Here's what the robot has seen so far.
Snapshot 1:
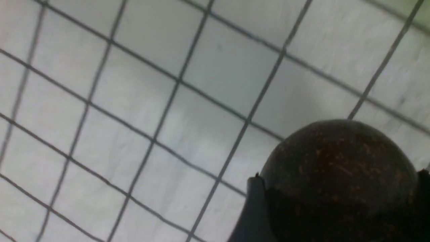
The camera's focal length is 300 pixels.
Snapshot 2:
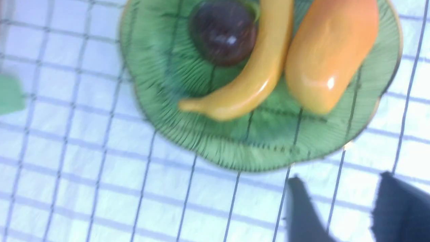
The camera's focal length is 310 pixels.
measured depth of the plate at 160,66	13.4in
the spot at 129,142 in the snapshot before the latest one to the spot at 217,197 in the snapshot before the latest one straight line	3.0in
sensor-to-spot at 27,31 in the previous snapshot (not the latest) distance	9.0in
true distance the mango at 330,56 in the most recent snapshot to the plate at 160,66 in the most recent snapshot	7.0in
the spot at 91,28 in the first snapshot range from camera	8.4in
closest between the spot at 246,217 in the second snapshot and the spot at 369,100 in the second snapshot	the spot at 369,100 in the second snapshot
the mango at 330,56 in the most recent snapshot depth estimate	10.0in
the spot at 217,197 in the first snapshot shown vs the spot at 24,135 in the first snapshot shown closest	the spot at 217,197 in the first snapshot shown
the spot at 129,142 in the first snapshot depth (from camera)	8.6in
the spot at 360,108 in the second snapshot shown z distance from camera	11.2in
